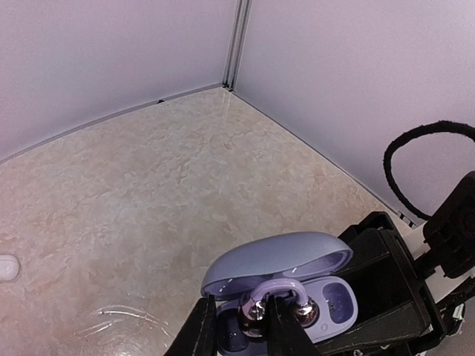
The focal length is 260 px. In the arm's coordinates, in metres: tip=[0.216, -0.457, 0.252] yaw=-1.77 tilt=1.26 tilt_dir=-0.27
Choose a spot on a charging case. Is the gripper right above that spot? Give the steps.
Charging case: pixel (307, 257)
Going straight down, the gripper lands at: (241, 308)
Offset right in the picture ≈ 0.018 m
Offset up in the picture ≈ 0.010 m
Picture right, in the arm's axes = (cos(yaw), sin(yaw)) = (cos(-1.77), sin(-1.77)) = (-0.198, -0.980)
Picture up, in the arm's axes = (-sin(yaw), cos(yaw)) = (0.980, -0.198)
Move = offset right × picture right + offset up × picture up = 0.018 × (-0.198, -0.980) + 0.010 × (0.980, -0.198) = (0.006, -0.020) m
Target = tip + move = (0.216, -0.457) + (0.006, -0.020) = (0.222, -0.477) m
Distance to move = √(0.006² + (-0.020)²) = 0.021 m
Lined up (within 0.02 m)? 0.021 ≥ 0.02, so no
